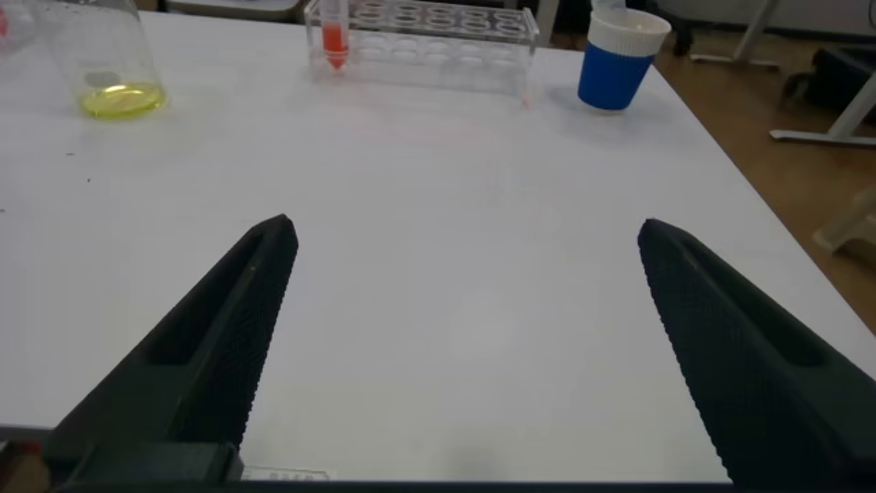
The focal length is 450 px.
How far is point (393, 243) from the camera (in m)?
0.32
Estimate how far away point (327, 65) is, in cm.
50.9
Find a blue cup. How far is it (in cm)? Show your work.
Pixel: (627, 33)
Edge pixels: (585, 53), (650, 65)
Apparent size = sqrt((650 - 585)^2 + (65 - 53)^2) = 66 px
Actual size: about 6.5 cm
Depth = focal length * actual size / apparent size = 450 * 6.5 / 66 = 44.3 cm
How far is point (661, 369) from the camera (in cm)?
26.4
